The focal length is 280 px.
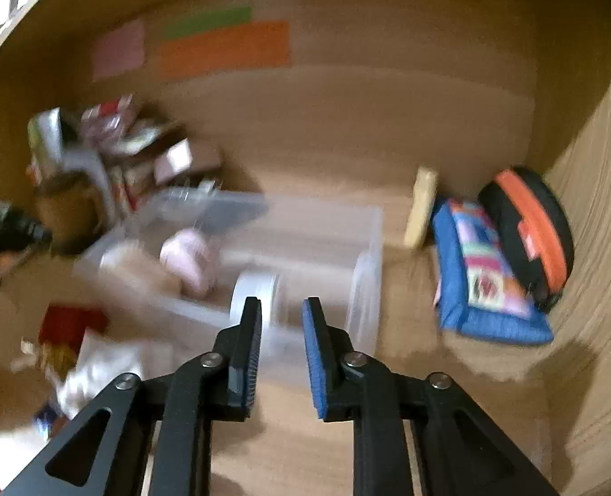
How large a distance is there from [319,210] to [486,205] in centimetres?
18.9

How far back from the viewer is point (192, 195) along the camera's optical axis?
0.990ft

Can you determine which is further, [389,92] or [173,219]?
[173,219]

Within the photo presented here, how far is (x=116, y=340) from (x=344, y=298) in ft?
0.76

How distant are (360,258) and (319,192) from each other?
126mm

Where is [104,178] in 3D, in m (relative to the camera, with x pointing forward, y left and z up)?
(0.301, 0.274, 0.094)

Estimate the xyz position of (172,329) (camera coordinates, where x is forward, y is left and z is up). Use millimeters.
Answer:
(193, 102, -65)

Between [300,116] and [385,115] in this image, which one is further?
[300,116]

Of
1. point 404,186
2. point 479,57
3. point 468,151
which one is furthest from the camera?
point 404,186

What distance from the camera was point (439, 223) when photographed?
29.1cm

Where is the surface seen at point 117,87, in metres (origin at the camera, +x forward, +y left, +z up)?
(0.343, 0.320, 0.280)

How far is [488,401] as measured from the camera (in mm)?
170

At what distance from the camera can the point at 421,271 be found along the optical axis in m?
0.31

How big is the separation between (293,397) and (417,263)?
0.21 m

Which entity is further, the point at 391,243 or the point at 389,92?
the point at 391,243

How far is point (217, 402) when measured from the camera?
64 millimetres

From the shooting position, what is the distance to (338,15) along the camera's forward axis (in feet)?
0.78

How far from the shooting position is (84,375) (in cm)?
12.8

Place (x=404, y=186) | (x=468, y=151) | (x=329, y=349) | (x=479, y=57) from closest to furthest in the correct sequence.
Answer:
(x=329, y=349) → (x=479, y=57) → (x=468, y=151) → (x=404, y=186)

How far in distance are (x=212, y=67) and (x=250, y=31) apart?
0.07 metres

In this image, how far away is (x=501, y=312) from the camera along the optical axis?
7.29 inches

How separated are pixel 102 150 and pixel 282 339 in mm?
350

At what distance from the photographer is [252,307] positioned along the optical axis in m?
0.11
